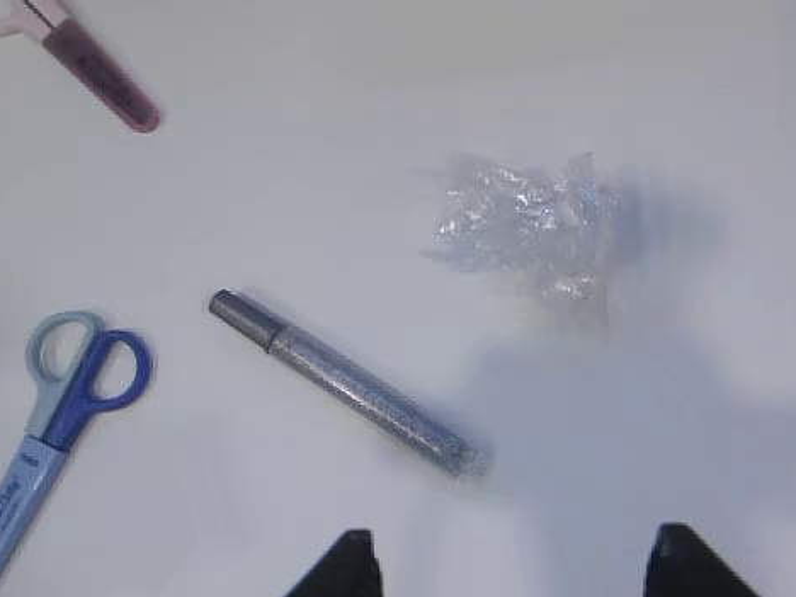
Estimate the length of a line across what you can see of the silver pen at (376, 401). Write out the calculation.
Real size: about 13.2 cm
Opposite edges: (217, 295), (481, 471)
Size in the image = sqrt((481 - 217)^2 + (471 - 295)^2) = 317 px
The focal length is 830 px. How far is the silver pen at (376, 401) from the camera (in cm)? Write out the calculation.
Distance = focal length * real size / size in the image = 830 * 13.2 / 317 = 34.6 cm
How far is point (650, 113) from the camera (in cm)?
35.5
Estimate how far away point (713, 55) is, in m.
0.357
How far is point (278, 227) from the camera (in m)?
0.362
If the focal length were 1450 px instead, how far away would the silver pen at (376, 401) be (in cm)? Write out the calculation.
Distance = focal length * real size / size in the image = 1450 * 13.2 / 317 = 60.4 cm
